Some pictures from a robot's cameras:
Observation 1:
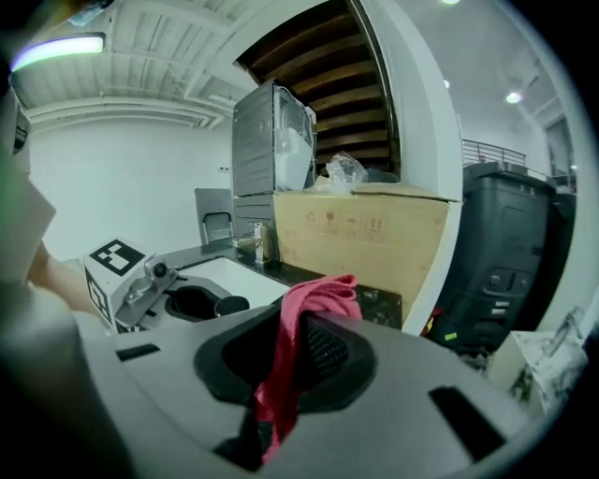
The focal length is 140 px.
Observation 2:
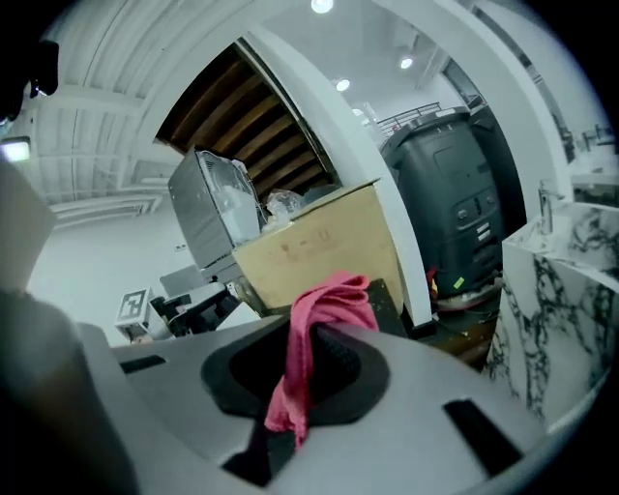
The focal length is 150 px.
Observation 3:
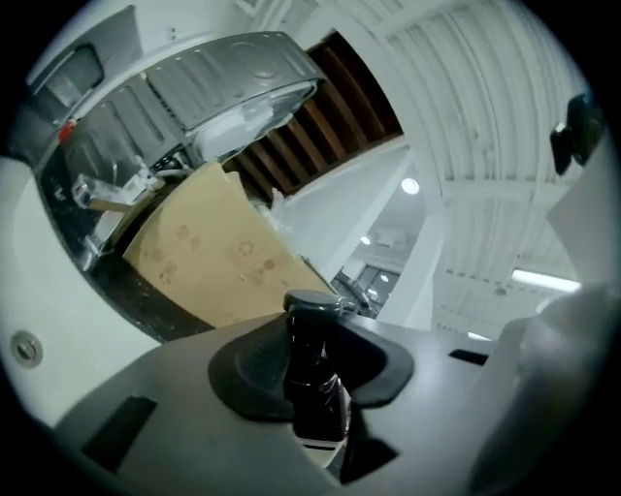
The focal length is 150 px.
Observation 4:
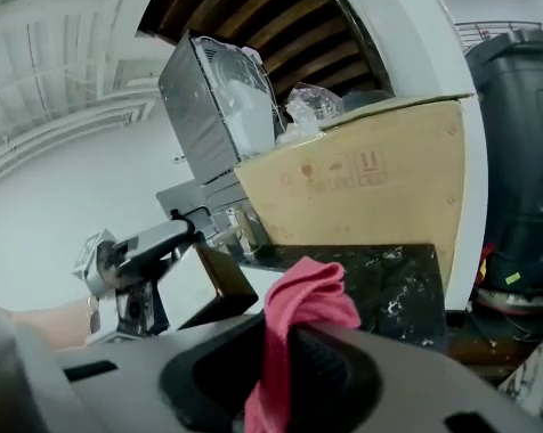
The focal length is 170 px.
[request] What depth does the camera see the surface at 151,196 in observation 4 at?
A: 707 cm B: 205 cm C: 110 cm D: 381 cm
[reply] B: 205 cm
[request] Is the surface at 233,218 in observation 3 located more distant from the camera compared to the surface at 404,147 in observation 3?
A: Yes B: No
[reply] B: No
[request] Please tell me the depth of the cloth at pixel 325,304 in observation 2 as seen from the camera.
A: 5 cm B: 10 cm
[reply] B: 10 cm
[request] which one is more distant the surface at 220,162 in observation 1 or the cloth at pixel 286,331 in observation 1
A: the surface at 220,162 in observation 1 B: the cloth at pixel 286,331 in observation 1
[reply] A: the surface at 220,162 in observation 1
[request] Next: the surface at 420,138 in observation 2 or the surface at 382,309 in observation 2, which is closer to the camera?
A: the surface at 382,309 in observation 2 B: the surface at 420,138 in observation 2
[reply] A: the surface at 382,309 in observation 2
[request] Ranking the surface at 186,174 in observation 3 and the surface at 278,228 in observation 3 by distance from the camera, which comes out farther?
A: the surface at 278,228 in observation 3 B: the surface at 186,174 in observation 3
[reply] B: the surface at 186,174 in observation 3
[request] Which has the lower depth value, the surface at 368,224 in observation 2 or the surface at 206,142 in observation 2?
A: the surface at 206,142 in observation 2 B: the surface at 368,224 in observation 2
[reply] B: the surface at 368,224 in observation 2
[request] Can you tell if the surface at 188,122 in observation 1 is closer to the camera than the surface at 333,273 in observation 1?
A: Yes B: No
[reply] B: No
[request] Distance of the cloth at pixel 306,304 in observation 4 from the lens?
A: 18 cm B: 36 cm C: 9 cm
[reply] C: 9 cm
